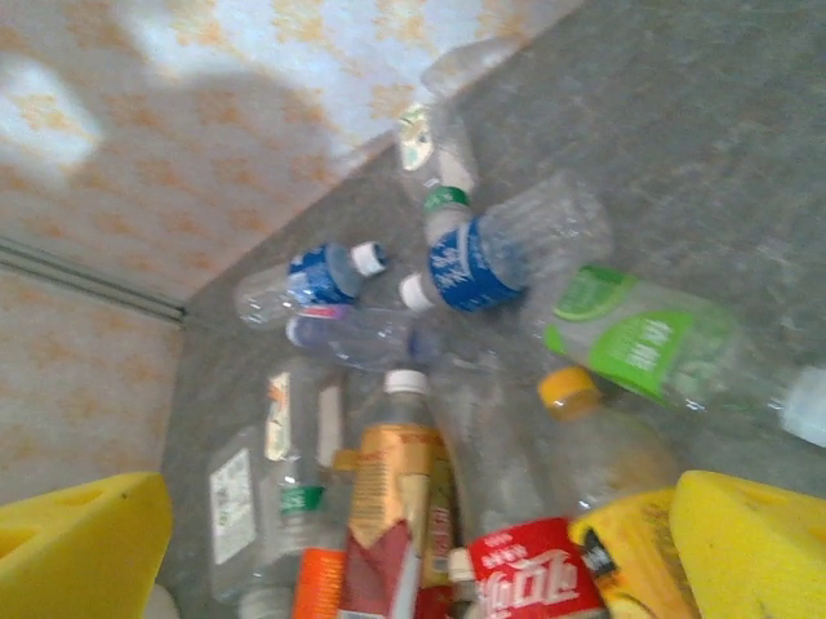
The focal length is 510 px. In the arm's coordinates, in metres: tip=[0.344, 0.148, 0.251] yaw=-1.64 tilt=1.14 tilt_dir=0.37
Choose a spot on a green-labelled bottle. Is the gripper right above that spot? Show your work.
Green-labelled bottle: pixel (639, 341)
Where the gripper would land: (745, 547)
Offset right in the image ≈ -0.007 m
Offset up in the image ≈ 0.093 m
Image right, in the arm's axes = (cos(yaw), sin(yaw)) = (cos(-1.64), sin(-1.64)) = (-0.069, -0.998)
Image up, in the arm's axes = (-sin(yaw), cos(yaw)) = (0.998, -0.069)
Move = offset right × image right + offset up × image up = -0.007 × (-0.069, -0.998) + 0.093 × (0.998, -0.069) = (0.093, 0.001) m
Target = tip + move = (0.344, 0.148) + (0.093, 0.001) = (0.437, 0.149) m
Distance to move = √(0.093² + 0.001²) = 0.093 m
Lined up (within 0.02 m)? 0.093 ≥ 0.02, so no
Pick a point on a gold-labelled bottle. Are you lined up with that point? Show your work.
Gold-labelled bottle: pixel (394, 497)
Where the gripper would land: (745, 547)
Offset right in the image ≈ -0.174 m
Offset up in the image ≈ 0.035 m
Image right, in the arm's axes = (cos(yaw), sin(yaw)) = (cos(-1.64), sin(-1.64)) = (-0.069, -0.998)
Image up, in the arm's axes = (-sin(yaw), cos(yaw)) = (0.998, -0.069)
Move = offset right × image right + offset up × image up = -0.174 × (-0.069, -0.998) + 0.035 × (0.998, -0.069) = (0.047, 0.171) m
Target = tip + move = (0.344, 0.148) + (0.047, 0.171) = (0.391, 0.319) m
Distance to move = √(0.047² + 0.171²) = 0.177 m
Lined up (within 0.02 m)? 0.177 ≥ 0.02, so no
